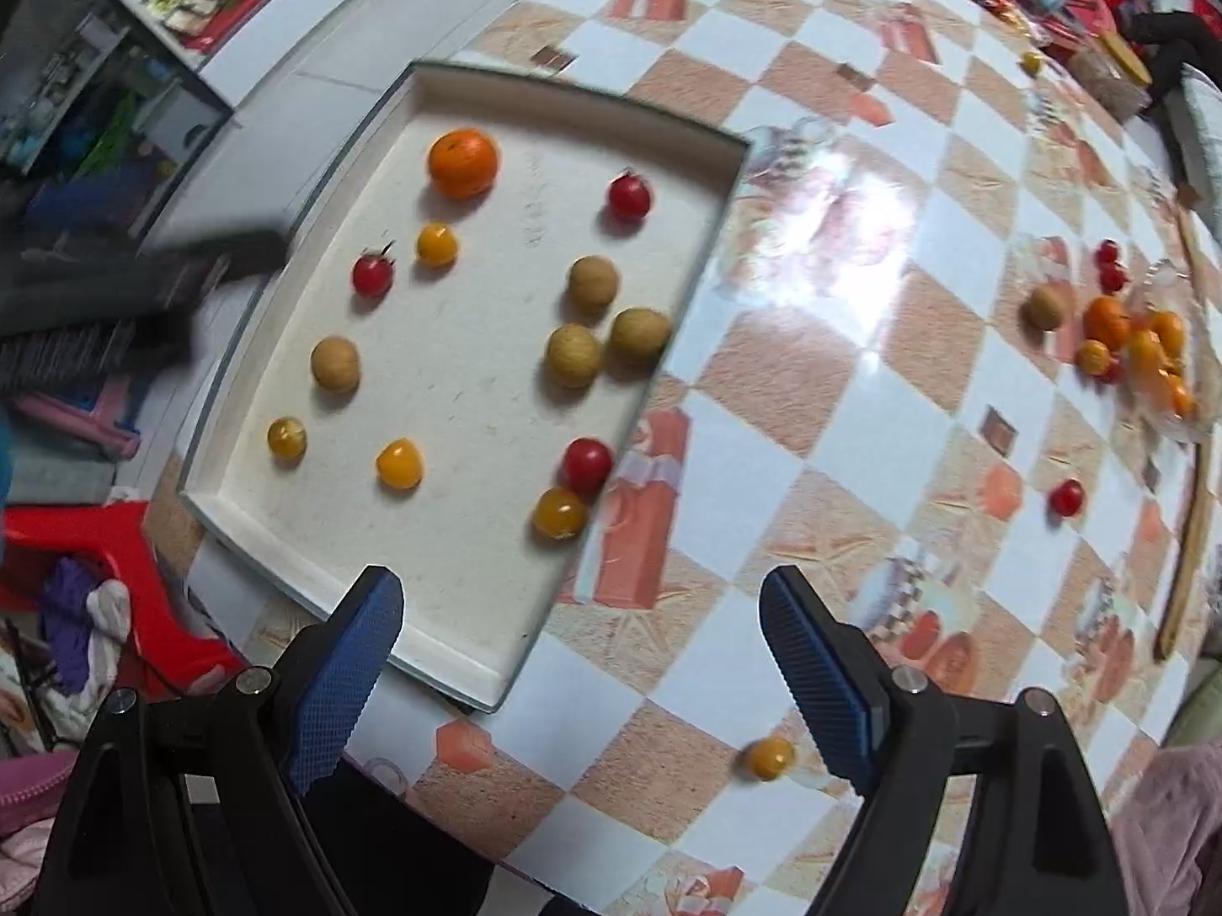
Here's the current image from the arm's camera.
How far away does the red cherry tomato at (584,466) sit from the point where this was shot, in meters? 0.218 m
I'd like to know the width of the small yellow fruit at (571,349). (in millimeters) 25 mm
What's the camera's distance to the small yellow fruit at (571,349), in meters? 0.218 m
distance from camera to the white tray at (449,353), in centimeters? 24.7 cm
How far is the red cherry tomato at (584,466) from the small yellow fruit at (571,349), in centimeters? 5.0 cm
